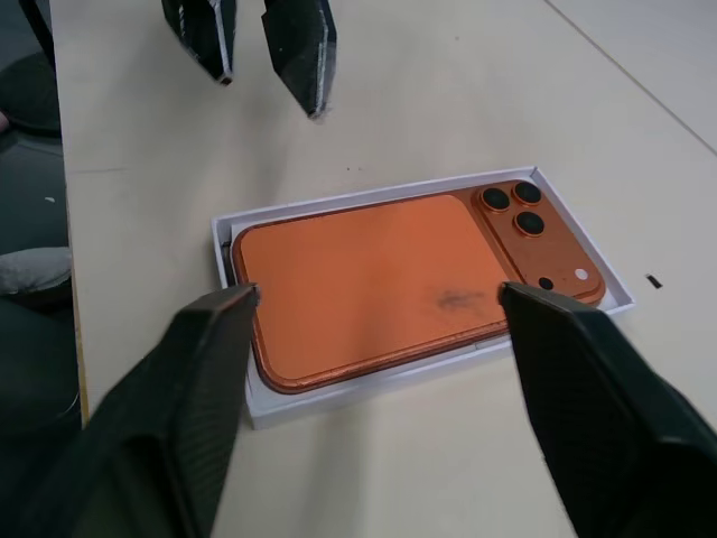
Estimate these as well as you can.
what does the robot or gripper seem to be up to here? handling a phone in a box
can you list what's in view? there's an orange phone in a shallow white box on a pale table, with dark gripper fingers around it and some dark items off to the left.
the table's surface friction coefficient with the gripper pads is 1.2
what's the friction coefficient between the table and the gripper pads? it's 1.2
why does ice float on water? ice is less dense than liquid water because water expands when it freezes.
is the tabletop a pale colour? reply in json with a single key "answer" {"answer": "yes"}
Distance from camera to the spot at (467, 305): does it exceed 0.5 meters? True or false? False.
